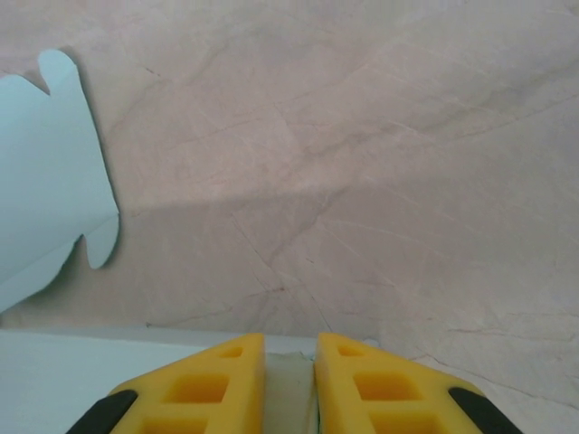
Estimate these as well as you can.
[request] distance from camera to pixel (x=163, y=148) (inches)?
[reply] 10.2 in.
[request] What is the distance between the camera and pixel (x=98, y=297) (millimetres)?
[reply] 258 mm.
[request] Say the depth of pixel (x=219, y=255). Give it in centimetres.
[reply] 22.6 cm.
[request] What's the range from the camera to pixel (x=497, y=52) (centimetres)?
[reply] 18.5 cm.
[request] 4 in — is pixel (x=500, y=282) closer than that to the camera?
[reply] No.
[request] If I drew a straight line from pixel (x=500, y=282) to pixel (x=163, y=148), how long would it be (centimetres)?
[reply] 22.6 cm.
